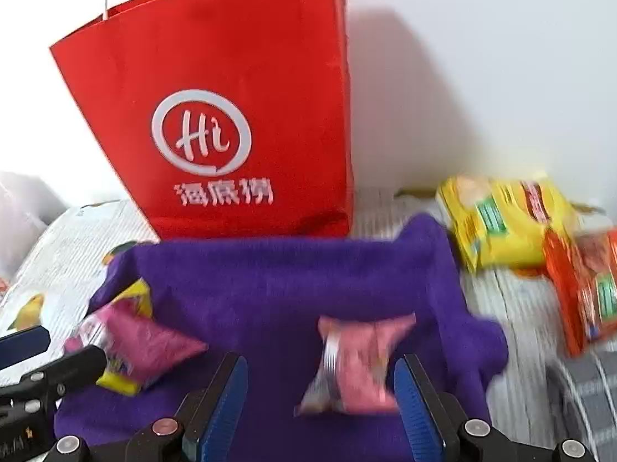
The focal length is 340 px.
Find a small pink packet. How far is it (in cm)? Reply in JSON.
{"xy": [352, 373], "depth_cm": 21.3}
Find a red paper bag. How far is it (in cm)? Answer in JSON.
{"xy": [210, 90], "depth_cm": 20.5}
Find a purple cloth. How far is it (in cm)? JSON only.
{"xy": [254, 298], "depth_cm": 31.3}
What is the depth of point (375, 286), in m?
0.307
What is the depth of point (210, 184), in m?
0.284
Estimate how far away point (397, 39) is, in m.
0.274
